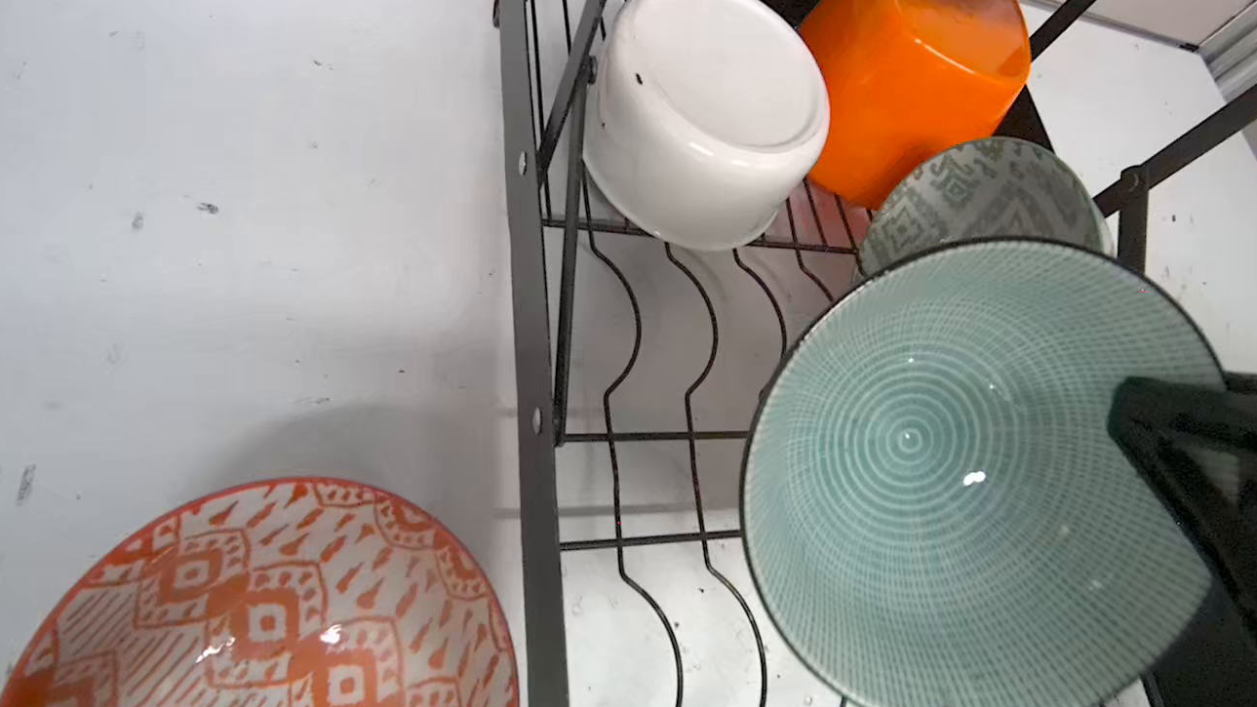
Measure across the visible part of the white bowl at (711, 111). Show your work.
True span ≈ 11.0 cm
Edges: (626, 216), (771, 9)
Apparent span = √((771 - 626)² + (216 - 9)²) = 253 px
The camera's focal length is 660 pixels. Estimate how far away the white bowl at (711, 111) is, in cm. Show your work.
Depth = focal length · true span / apparent span = 660 · 11.0 / 253 = 28.7 cm
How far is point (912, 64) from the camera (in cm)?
29.2
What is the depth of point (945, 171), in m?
0.301
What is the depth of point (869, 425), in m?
0.196
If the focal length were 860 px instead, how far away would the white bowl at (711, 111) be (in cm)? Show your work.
Depth = focal length · true span / apparent span = 860 · 11.0 / 253 = 37.4 cm
